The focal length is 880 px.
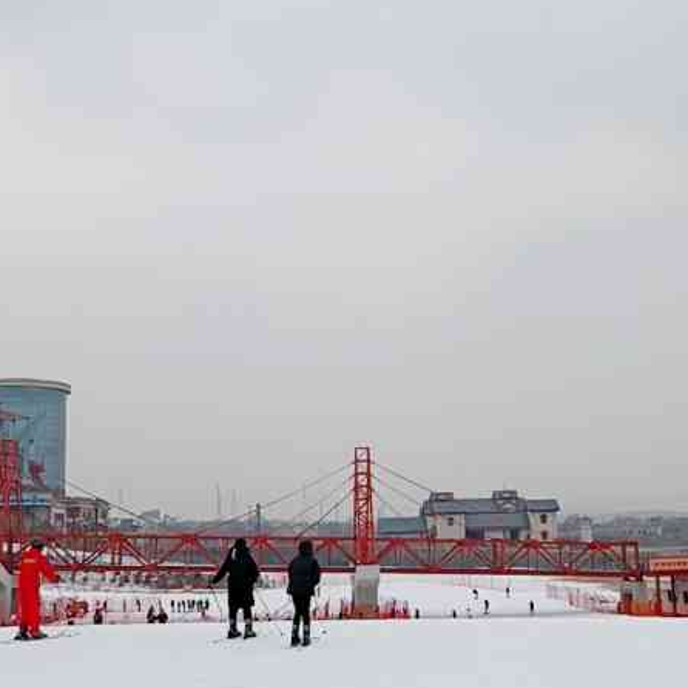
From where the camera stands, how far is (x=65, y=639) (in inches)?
499

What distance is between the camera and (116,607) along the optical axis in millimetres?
46186

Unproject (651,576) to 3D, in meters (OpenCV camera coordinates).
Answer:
(16.31, 12.29, 45.02)

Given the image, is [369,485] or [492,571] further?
[492,571]

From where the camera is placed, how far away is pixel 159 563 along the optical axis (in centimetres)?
4117

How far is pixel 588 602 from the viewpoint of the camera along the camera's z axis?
158ft

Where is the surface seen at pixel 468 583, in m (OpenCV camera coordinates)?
(11.21, 21.64, 77.89)

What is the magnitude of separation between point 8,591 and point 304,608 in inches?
359

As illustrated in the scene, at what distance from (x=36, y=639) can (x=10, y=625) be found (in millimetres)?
4607

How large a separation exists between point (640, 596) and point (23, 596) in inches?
1670

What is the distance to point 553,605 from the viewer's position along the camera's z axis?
49547 mm

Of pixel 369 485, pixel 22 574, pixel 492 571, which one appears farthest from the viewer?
pixel 492 571

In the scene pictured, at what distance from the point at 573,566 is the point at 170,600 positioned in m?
22.4

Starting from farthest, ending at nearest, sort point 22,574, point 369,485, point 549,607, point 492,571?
point 549,607
point 492,571
point 369,485
point 22,574

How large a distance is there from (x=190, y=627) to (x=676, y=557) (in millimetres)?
38470

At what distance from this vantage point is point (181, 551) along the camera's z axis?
44045mm

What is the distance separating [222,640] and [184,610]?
2804cm

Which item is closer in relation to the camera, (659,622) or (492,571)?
(659,622)

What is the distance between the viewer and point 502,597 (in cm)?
5779

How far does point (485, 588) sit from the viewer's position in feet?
240

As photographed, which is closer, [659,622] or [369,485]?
[659,622]

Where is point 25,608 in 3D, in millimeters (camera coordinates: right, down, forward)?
(-4379, 3653, 12347)

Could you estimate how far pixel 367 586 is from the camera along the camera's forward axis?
1949 centimetres
